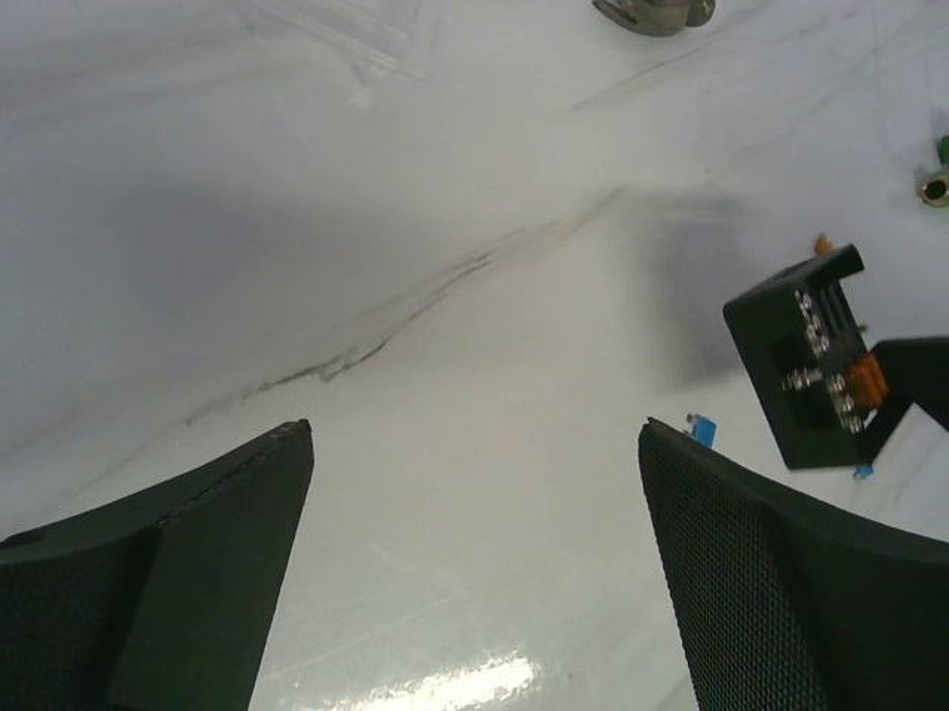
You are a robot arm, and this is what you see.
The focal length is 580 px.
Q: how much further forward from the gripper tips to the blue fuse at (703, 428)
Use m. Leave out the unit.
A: 0.092
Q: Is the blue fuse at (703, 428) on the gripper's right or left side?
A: right
